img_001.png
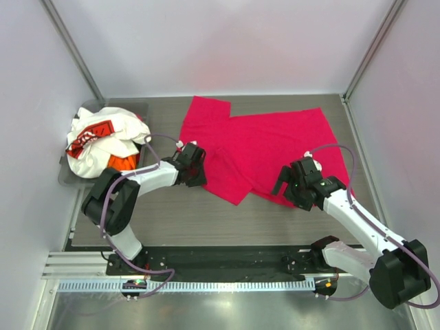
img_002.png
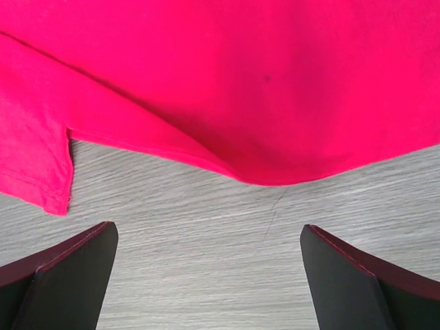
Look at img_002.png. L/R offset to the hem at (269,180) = 37mm to the right
